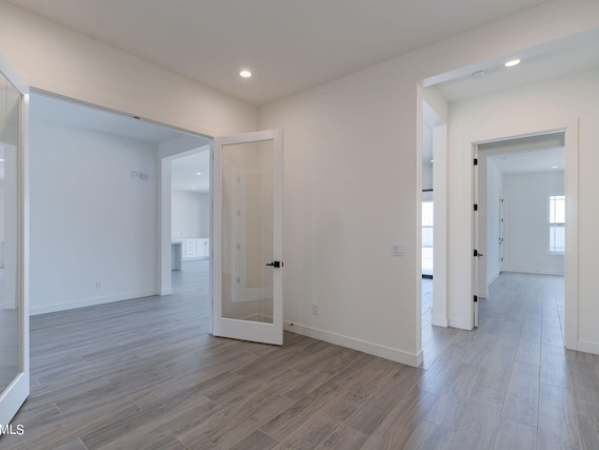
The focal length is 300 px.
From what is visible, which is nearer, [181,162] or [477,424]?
[477,424]

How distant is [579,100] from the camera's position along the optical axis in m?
3.45

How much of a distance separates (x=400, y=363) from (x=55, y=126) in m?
6.09

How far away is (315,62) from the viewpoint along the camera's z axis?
3.22 metres

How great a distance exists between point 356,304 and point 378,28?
272 centimetres

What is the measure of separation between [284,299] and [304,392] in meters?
1.62

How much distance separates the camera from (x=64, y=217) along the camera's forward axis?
4.82 meters

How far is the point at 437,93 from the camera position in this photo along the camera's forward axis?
3.88m

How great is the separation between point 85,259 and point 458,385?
5661 millimetres

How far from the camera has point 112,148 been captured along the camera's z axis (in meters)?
5.41

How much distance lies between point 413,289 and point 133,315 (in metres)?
4.10

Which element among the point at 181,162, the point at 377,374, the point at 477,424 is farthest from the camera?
the point at 181,162

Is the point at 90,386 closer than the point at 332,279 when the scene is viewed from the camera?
Yes

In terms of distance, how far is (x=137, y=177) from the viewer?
577cm

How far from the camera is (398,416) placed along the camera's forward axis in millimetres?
2220

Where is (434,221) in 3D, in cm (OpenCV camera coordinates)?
(191, -5, 438)

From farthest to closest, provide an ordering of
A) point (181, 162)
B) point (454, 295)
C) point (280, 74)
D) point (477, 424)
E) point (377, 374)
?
point (181, 162) → point (454, 295) → point (280, 74) → point (377, 374) → point (477, 424)

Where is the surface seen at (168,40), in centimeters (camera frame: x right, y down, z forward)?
(-122, -172, 275)

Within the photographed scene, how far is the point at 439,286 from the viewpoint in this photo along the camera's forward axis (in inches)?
169

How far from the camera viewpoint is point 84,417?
2.09m

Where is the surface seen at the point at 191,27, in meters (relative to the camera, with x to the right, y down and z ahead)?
(-0.96, -1.73, 2.59)

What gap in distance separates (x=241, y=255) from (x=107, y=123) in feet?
11.0
